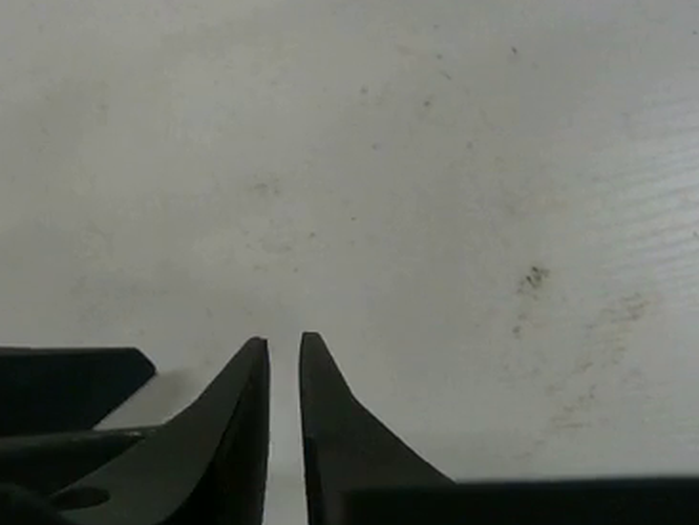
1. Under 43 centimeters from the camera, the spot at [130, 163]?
yes
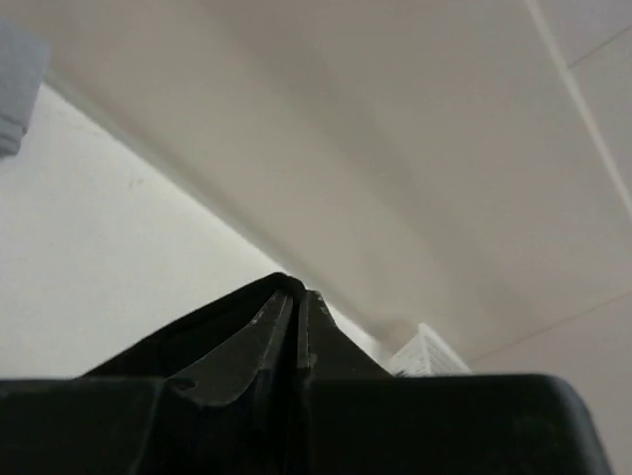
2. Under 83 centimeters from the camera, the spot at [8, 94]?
yes
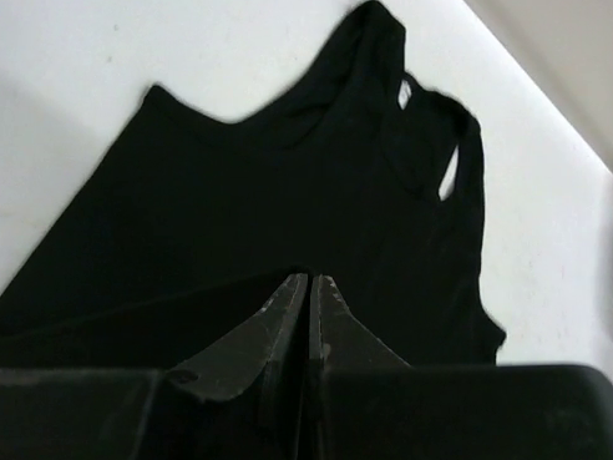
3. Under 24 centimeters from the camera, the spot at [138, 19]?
no
